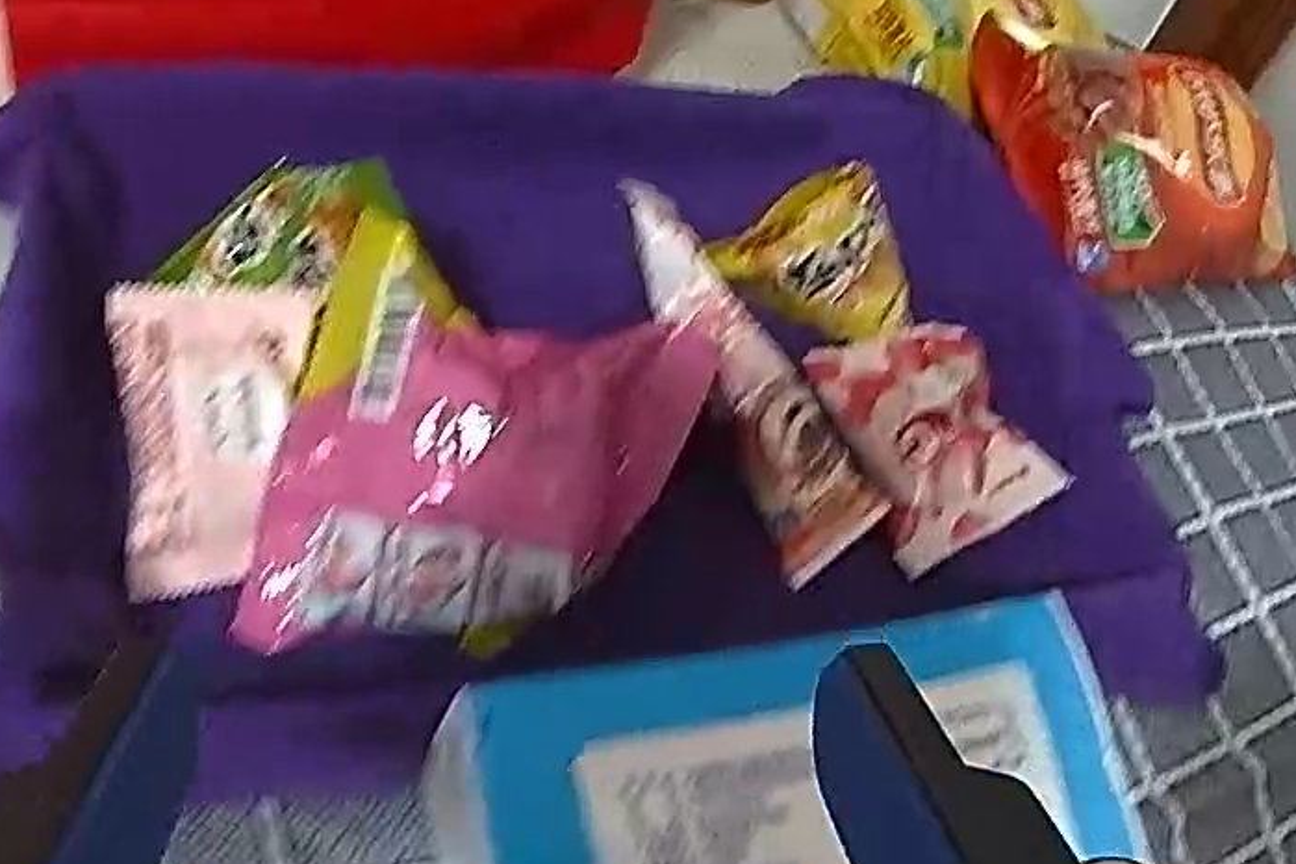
> Suppose a gust pushed the pink snack packet at (963, 473) rightward in the camera's view. Would that bring it nearer to the pink panda packet at (479, 473) side to side?
no
> Leave the leftmost of the two items and take the other. Which one gets taken, the pink panda packet at (479, 473) or the pink snack packet at (963, 473)?
the pink snack packet
